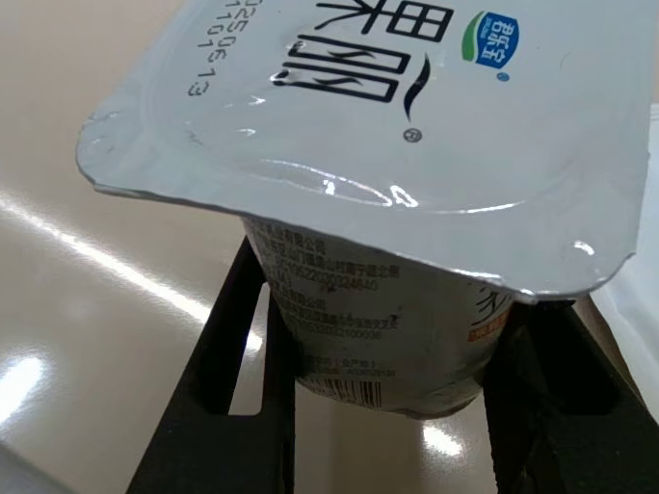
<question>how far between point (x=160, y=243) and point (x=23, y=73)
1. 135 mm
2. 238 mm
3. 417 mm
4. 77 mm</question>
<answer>4</answer>
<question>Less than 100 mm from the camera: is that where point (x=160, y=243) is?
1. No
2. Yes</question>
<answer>1</answer>
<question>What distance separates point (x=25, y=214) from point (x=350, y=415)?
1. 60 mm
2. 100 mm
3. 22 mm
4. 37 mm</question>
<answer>2</answer>
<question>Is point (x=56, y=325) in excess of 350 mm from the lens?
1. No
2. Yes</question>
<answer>1</answer>
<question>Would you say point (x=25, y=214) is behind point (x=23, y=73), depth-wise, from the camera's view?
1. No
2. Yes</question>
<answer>1</answer>
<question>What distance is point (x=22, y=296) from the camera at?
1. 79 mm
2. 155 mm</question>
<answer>2</answer>
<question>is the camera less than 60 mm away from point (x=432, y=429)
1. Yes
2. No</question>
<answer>2</answer>
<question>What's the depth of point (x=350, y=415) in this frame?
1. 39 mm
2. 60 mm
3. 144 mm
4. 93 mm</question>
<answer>3</answer>
